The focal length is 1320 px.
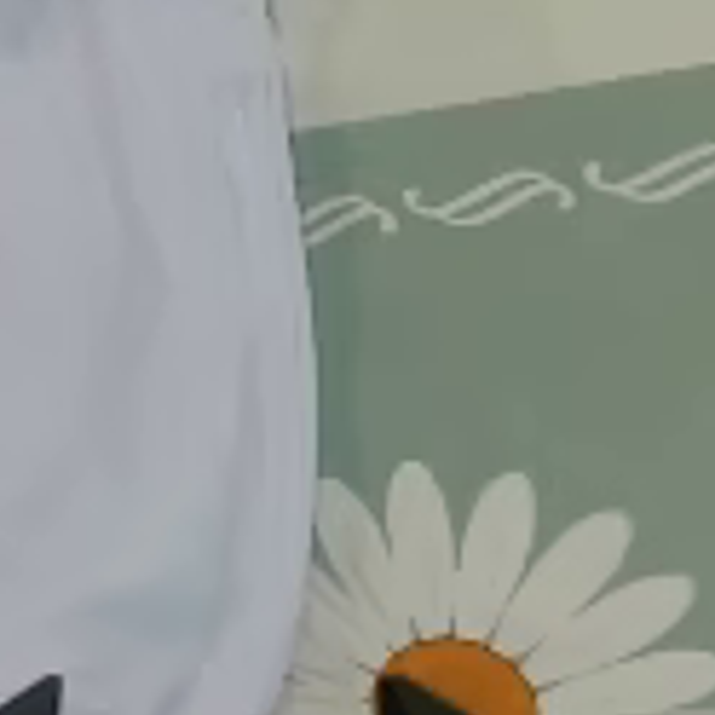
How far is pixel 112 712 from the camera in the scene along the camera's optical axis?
0.330 m

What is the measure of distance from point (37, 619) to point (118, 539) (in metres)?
0.035

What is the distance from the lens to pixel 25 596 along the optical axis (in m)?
0.326

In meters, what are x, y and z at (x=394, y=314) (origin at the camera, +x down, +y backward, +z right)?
(-0.009, -0.283, 0.008)

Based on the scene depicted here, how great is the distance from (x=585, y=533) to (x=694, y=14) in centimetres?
10.6

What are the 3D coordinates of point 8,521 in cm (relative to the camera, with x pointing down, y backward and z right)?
(4.1, -32.0, -8.7)

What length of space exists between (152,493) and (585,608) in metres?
0.102

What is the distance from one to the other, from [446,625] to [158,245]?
107 mm

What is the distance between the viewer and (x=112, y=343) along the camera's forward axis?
29.9 centimetres

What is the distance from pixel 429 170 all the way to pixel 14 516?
0.134m

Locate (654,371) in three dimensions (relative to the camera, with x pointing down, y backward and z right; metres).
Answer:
(0.003, -0.274, 0.059)

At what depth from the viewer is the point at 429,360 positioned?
28.3cm

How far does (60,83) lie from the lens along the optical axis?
284 millimetres

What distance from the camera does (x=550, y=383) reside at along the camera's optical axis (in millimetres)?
279

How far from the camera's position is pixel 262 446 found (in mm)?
298

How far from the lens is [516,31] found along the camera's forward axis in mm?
262

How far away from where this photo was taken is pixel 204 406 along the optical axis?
0.298 meters

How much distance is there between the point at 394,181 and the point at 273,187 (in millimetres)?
26
